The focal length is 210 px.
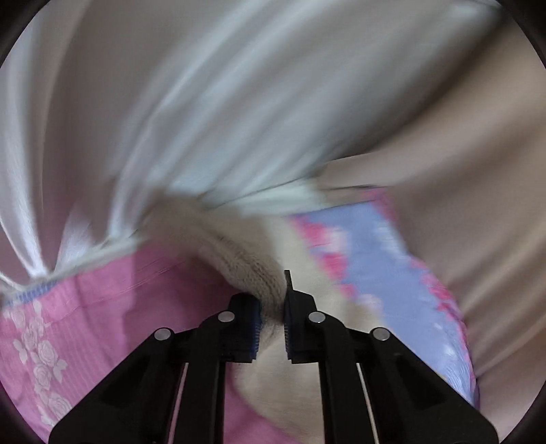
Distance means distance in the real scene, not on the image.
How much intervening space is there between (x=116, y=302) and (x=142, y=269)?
0.106ft

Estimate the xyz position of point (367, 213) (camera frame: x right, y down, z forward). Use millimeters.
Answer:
(132, -13, 271)

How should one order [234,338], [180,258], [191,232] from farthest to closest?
[180,258], [191,232], [234,338]

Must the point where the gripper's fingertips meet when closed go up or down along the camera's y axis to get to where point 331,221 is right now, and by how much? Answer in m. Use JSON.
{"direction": "up", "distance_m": 0.036}

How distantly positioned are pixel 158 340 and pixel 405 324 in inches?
10.85

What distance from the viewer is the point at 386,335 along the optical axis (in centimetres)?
6.3

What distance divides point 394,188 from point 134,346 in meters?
0.396

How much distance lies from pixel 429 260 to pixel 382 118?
30.3 cm

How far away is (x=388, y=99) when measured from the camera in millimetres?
157

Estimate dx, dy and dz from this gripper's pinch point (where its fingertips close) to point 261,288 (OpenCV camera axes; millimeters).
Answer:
(-5, -4, -35)

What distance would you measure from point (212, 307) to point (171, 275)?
3.6 centimetres

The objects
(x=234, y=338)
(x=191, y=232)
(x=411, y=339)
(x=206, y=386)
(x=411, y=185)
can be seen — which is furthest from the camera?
(x=411, y=185)

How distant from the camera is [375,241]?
0.821 ft

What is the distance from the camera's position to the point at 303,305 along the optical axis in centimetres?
8.9

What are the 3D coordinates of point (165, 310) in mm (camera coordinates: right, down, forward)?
(-73, 59, 119)

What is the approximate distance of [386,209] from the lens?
33.5 centimetres

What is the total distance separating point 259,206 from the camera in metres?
0.197

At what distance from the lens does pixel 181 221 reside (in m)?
0.116

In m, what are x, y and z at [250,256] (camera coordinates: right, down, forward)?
(-0.011, 0.016, 0.101)

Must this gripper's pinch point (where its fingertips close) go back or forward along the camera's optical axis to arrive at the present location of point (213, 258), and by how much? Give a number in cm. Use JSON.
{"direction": "back", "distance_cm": 2.7}

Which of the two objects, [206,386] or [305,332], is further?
[305,332]

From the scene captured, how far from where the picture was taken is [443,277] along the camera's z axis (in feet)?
1.034

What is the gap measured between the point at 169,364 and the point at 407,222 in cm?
39.6

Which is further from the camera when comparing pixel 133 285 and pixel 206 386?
pixel 133 285

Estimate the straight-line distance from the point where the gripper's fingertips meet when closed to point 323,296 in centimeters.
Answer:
7.3

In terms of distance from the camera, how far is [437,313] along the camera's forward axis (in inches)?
10.08

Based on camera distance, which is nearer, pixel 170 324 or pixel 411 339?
pixel 170 324
